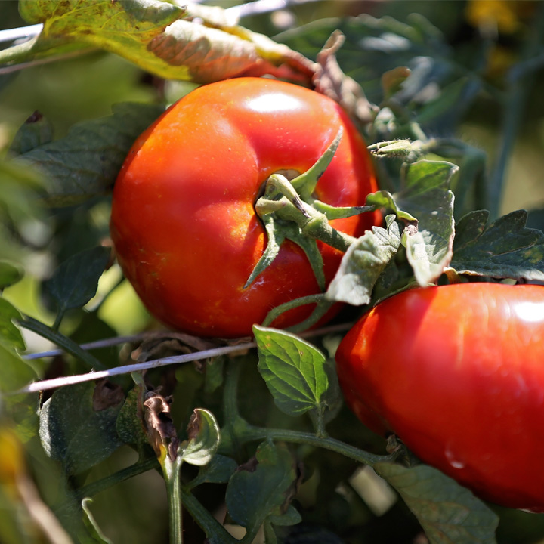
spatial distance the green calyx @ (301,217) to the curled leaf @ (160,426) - 68mm
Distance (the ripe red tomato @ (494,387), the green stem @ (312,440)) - 55mm
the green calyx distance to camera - 250mm
